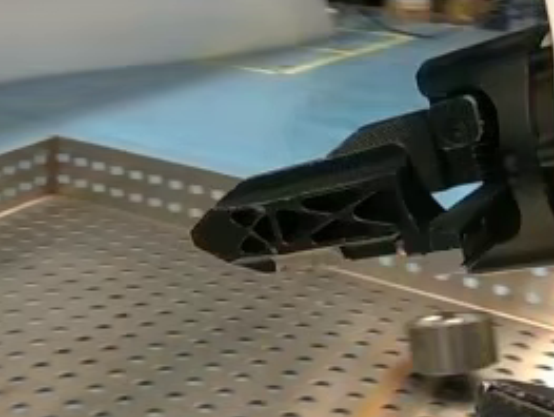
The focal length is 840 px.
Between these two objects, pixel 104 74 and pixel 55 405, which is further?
pixel 104 74

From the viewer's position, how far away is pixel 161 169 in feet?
1.656

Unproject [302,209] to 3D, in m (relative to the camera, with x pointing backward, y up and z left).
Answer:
(-0.264, -0.001, -0.007)

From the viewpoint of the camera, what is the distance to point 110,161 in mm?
521

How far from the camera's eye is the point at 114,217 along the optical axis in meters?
0.510

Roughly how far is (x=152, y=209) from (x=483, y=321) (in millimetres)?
227

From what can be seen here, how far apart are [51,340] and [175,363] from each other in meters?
0.058

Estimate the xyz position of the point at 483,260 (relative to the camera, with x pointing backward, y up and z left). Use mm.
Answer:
(-251, -16, -58)

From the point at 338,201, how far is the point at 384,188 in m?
0.020

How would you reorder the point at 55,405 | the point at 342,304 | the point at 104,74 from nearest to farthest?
1. the point at 55,405
2. the point at 342,304
3. the point at 104,74

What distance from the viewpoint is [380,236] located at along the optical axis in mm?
255

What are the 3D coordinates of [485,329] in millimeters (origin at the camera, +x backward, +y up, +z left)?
(-362, -52, -85)

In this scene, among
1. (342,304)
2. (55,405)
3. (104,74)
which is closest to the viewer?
(55,405)

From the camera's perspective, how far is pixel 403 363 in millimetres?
375

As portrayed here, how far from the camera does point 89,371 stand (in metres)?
0.340

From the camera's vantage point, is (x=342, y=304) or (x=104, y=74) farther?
(x=104, y=74)

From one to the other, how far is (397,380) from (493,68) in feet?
0.560

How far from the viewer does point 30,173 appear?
52.7 cm

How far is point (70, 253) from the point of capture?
0.453 m

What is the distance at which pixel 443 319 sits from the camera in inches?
14.10

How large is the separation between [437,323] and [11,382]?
177 mm

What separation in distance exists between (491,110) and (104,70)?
2.439 feet
